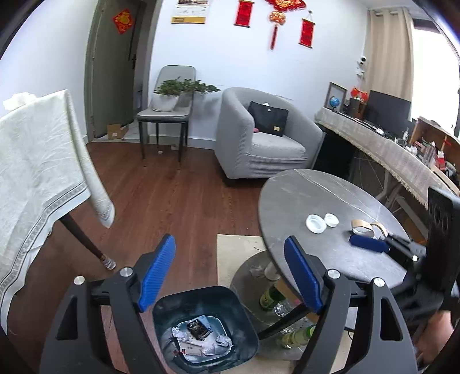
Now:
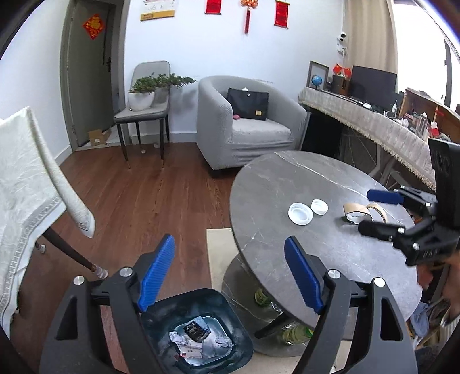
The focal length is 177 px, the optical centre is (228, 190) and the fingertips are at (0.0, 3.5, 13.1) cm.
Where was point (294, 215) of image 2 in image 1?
[311, 224]
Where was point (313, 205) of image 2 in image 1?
[326, 218]
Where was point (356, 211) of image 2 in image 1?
[361, 226]
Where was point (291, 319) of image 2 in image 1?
[292, 321]
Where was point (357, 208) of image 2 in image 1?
[362, 224]
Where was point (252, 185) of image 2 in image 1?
[277, 195]
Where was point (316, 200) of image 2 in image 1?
[328, 214]
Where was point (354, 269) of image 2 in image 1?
[357, 273]
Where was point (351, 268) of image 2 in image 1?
[354, 273]
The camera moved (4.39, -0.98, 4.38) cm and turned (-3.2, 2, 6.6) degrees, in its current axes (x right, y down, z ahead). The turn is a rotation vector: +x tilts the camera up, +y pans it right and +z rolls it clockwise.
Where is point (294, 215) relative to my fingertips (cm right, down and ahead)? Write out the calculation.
Match in image 1: (311, 224)
Lens distortion: too large to triangulate
Estimated depth: about 26.1 cm
Right of the camera: about 10.3 cm
Down from the camera: about 3.8 cm
From the fingertips = (right, down, depth) - fingertips = (10.3, 3.8, 26.1) - (0.0, 3.5, 13.1) = (10.3, 0.3, 13.0) cm
Between the fingers? no
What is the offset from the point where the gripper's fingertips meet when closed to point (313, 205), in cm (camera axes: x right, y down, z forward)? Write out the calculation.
Match in image 1: (326, 218)
Lens distortion: too large to triangulate
Estimated depth: about 27.5 cm
Right of the camera: about 14.4 cm
Down from the camera: about 2.6 cm
From the fingertips = (right, down, depth) - fingertips = (14.4, 2.6, 27.5) - (0.0, 3.5, 13.1) = (14.4, -0.9, 14.4) cm
Between the fingers? no
